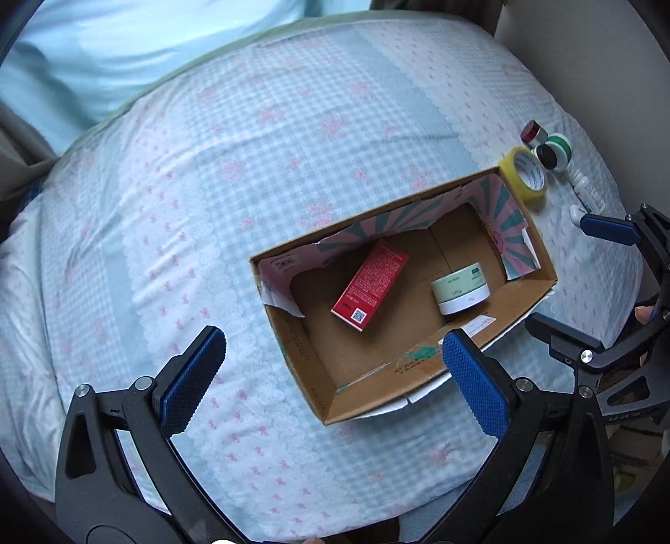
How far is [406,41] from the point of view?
43.6 centimetres

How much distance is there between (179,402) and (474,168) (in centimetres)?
46.3

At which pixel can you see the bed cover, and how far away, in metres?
[209, 188], 0.352 metres

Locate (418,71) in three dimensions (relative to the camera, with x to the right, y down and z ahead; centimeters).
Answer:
(17.2, -38.2, 41.1)

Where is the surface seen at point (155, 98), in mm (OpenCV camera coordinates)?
(-406, -356, 394)

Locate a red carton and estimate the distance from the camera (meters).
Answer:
(371, 285), 0.284 meters

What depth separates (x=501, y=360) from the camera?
0.974 ft

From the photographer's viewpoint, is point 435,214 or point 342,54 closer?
point 435,214

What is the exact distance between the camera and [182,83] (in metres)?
0.403

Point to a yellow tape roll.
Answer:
(523, 173)

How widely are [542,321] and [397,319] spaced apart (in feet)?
0.709

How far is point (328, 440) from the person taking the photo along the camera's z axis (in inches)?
10.88

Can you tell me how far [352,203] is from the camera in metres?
0.349

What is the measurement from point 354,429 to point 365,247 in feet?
0.796

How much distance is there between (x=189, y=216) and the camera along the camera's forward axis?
34.3 centimetres

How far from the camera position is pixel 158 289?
31.8 cm

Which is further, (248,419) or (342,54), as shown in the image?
(342,54)

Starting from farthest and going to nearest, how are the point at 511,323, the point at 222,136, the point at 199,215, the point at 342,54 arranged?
the point at 342,54 > the point at 222,136 > the point at 199,215 > the point at 511,323

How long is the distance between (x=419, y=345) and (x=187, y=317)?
12.10 inches

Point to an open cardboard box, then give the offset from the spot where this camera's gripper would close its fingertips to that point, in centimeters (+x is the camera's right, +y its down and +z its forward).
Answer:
[310, 368], offset (-2.4, 7.9, 11.1)

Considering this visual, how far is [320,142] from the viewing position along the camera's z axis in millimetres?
368
